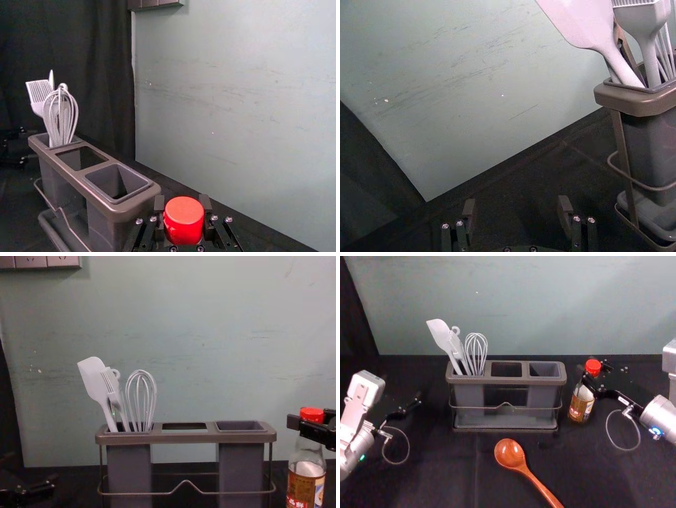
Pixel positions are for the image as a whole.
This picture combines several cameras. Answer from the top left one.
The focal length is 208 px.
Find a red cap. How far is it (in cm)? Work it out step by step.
Pixel: (184, 214)
Edge pixels: (163, 220), (203, 220)
Size in the image = 203 - 163 = 40 px
Physical size: about 2.6 cm
Distance = focal length * physical size / size in the image = 208 * 2.6 / 40 = 13.5 cm
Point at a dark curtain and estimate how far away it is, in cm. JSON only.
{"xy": [68, 47], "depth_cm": 80.3}
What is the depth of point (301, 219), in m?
0.636
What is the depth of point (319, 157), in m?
0.572
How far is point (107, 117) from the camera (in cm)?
98.0
